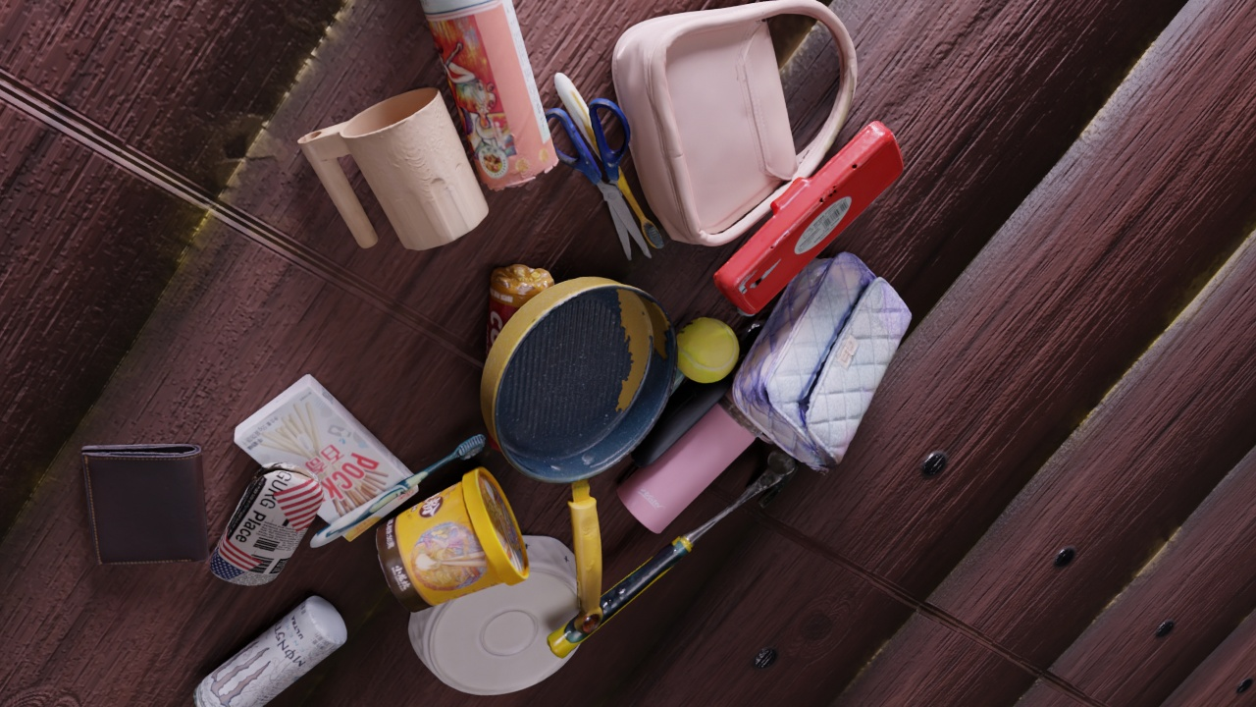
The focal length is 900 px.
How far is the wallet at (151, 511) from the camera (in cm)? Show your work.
Endpoints: (87, 504), (205, 504)
Real size ≈ 10.6 cm
Size in the image = 205 - 87 = 118 px
Distance from the camera = focal length · real size / size in the image = 900 · 10.6 / 118 = 80.8 cm
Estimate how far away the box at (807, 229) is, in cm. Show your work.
Endpoints: (724, 296), (892, 132)
Real size ≈ 21.9 cm
Size in the image = √((892 - 724)² + (296 - 132)²) = 235 px
Distance from the camera = focal length · real size / size in the image = 900 · 21.9 / 235 = 83.9 cm
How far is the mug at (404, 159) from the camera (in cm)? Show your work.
Endpoints: (367, 107), (429, 250)
Real size ≈ 12.5 cm
Size in the image = √((429 - 367)² + (250 - 107)²) = 156 px
Distance from the camera = focal length · real size / size in the image = 900 · 12.5 / 156 = 72.1 cm
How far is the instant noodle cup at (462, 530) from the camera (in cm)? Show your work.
Endpoints: (383, 573), (517, 520)
Real size ≈ 14.0 cm
Size in the image = √((517 - 383)² + (573 - 520)²) = 144 px
Distance from the camera = focal length · real size / size in the image = 900 · 14.0 / 144 = 87.5 cm
